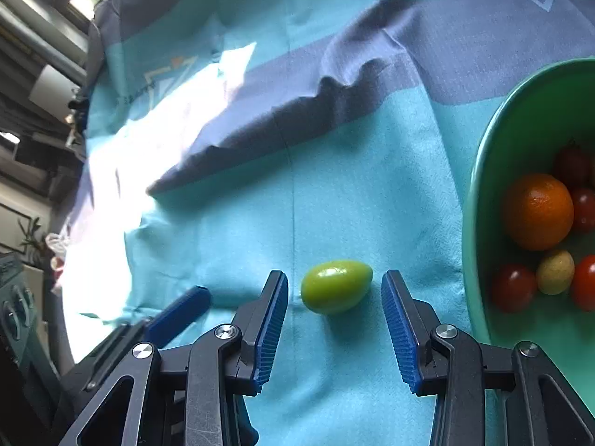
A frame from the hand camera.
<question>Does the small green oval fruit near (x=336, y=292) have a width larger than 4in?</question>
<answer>No</answer>
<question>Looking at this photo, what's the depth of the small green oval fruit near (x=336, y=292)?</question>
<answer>16cm</answer>
